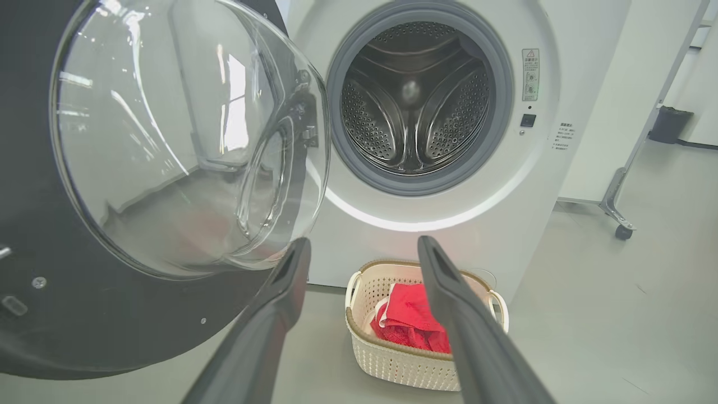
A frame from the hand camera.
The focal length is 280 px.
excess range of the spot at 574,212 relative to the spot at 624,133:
17.6 cm
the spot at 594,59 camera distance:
38.9 cm
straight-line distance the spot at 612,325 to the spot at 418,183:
64.2 cm
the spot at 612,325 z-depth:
66.9 cm
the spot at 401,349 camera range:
42.5 cm
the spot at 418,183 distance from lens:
53.1 cm
